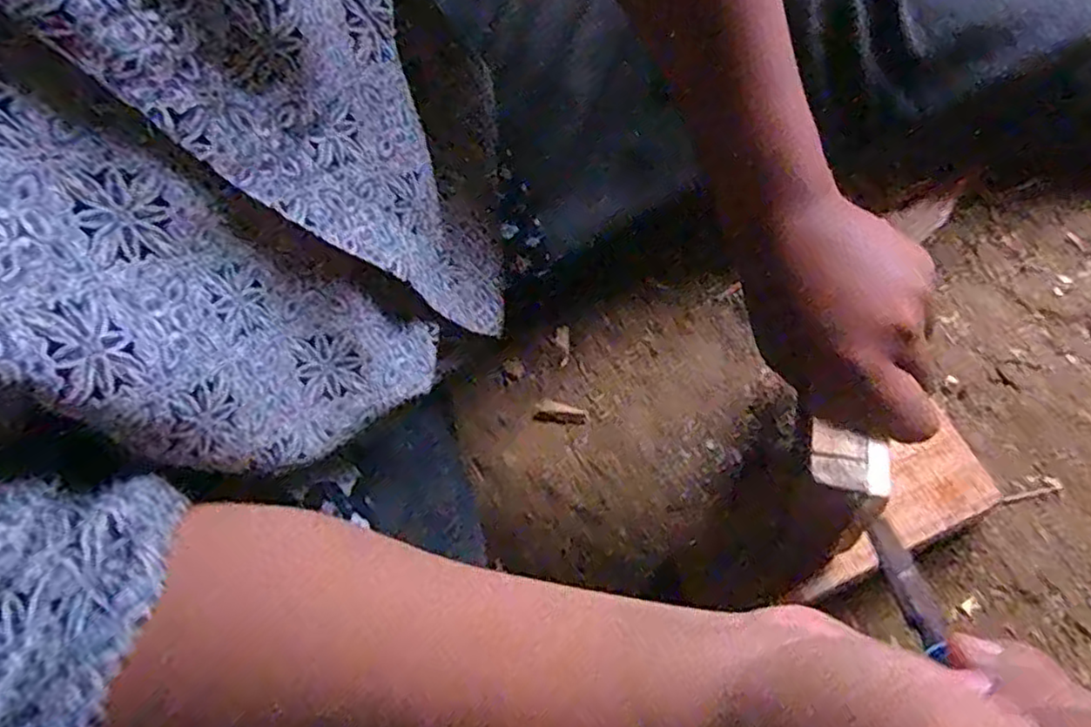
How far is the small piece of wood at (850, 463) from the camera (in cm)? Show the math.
Opposite edges: (809, 450), (891, 477)
True size: about 4.0 cm
Size in the image = sqrt((891 - 809)^2 + (477 - 450)^2) = 86 px
Focal length: about 670 px
Distance from the camera = focal length * true size / size in the image = 670 * 4.0 / 86 = 31.2 cm
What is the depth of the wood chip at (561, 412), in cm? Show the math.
Opposite edges: (534, 410), (588, 416)
True size: about 4.2 cm
Size in the image = sqrt((588 - 534)^2 + (416 - 410)^2) = 54 px
Distance from the camera = focal length * true size / size in the image = 670 * 4.2 / 54 = 52.1 cm
